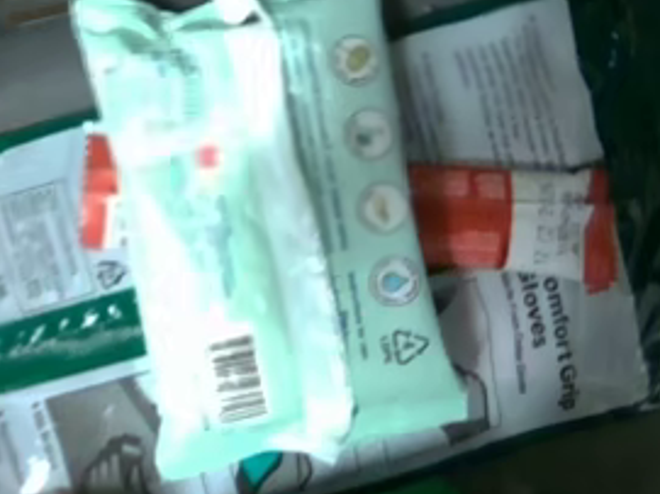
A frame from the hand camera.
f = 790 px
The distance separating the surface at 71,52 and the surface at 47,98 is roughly 1.5 cm.
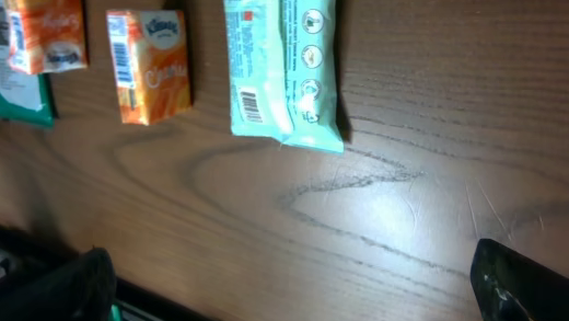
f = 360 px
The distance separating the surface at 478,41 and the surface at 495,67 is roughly 1.6 cm.
